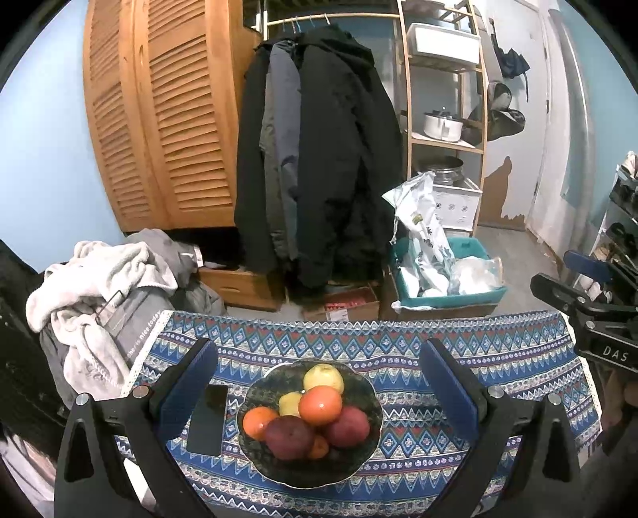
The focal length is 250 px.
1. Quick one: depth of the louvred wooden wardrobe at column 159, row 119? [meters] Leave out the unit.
0.564
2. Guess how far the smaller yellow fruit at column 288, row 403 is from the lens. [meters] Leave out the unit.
0.359
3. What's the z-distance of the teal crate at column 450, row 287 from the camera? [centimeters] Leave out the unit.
64.1
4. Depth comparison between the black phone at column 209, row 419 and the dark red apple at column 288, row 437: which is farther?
black phone
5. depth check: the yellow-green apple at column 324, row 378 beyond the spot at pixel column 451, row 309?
Nope
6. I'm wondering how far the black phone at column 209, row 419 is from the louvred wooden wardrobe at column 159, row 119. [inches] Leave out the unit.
33.8
